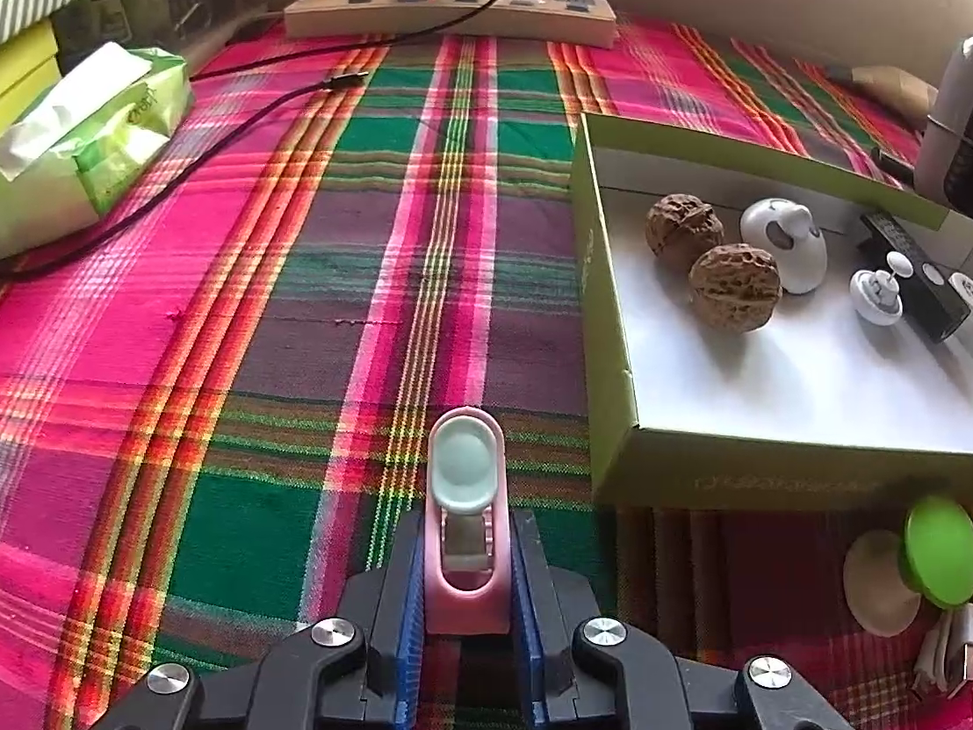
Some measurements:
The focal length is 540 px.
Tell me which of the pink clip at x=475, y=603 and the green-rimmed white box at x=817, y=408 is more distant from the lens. green-rimmed white box
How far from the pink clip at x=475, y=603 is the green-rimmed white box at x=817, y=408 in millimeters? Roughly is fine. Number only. 129
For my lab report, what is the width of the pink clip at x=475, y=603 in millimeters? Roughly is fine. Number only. 17
